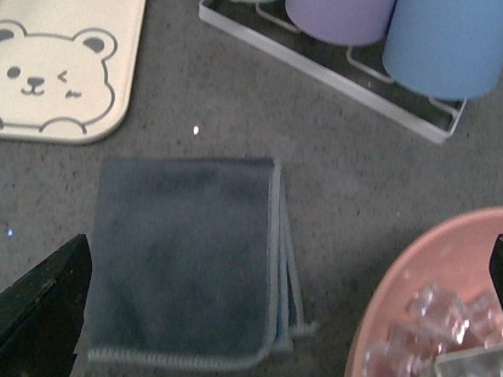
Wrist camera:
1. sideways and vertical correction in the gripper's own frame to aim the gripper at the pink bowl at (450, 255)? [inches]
To center the pink bowl at (450, 255) on the tool axis, the gripper moves 4.0 inches to the right and 4.4 inches down.
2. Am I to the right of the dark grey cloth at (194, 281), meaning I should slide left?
Yep.
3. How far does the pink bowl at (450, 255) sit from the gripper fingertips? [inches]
Distance is 7.4 inches.
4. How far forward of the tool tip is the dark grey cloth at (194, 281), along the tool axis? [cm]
Roughly 12.8 centimetres ahead of the tips.
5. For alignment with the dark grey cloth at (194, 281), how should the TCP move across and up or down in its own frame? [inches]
The gripper should go 1.4 inches to the left and 5.7 inches down.
